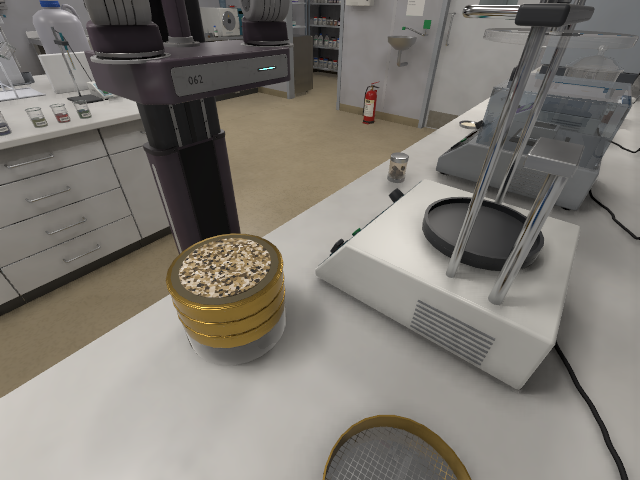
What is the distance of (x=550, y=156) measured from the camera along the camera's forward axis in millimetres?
284

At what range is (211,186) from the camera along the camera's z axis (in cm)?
110.3

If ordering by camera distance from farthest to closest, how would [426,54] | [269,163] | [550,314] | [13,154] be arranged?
1. [426,54]
2. [269,163]
3. [13,154]
4. [550,314]

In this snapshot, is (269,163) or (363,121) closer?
(269,163)

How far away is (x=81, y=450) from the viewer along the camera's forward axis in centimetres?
35.0

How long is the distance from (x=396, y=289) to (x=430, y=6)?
13.249 feet

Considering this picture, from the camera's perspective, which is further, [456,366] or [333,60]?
[333,60]

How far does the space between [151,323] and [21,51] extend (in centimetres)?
487.8

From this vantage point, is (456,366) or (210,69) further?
(210,69)

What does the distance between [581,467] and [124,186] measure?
1.985m

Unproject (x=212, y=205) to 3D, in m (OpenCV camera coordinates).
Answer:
(-0.389, -0.125, 1.138)

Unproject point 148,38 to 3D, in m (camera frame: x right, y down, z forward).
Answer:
(-0.344, -0.404, 0.630)

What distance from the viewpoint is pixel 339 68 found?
4.348 m

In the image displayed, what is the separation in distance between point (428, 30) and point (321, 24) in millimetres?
3829

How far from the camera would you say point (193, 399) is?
1.301ft

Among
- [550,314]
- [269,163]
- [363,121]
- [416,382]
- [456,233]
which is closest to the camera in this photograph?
[550,314]

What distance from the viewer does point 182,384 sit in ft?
1.351

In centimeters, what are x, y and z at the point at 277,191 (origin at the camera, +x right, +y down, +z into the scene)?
(-35.4, -40.4, 261.9)

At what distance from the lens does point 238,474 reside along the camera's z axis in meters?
0.334

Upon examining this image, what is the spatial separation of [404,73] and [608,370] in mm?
4127

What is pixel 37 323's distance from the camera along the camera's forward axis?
1.514 m

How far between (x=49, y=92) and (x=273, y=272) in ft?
7.739

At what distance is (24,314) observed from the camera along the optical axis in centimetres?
155.6
